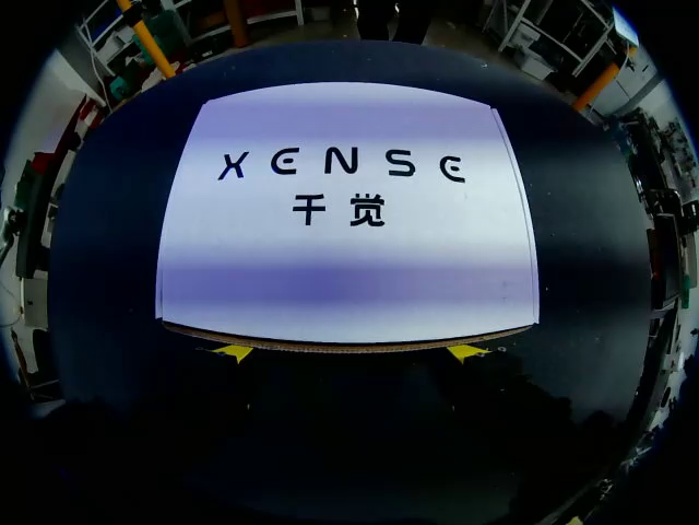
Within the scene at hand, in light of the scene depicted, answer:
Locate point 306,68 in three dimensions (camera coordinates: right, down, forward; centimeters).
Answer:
(-4.2, -17.8, 16.0)

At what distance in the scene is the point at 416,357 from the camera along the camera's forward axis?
11.5 centimetres

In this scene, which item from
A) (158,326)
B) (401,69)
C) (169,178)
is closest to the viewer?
(158,326)

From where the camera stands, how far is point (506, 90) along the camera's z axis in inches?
6.60

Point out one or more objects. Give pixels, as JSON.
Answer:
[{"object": "box lid", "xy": [350, 207]}]

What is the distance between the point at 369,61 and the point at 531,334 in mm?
272

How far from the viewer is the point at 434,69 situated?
0.17 meters

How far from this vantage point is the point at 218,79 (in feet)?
0.53

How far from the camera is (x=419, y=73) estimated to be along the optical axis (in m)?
0.16

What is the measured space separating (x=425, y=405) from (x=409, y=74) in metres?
0.27

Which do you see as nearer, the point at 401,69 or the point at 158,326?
the point at 158,326

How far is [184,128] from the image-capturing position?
0.15m

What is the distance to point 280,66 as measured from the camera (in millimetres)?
162

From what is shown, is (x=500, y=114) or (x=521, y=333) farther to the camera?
(x=500, y=114)

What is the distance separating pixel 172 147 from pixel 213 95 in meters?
0.07

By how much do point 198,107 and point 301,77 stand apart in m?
0.11

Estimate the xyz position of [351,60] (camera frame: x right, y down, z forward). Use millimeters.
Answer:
(0, -190, 163)

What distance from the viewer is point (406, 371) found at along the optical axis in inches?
4.56
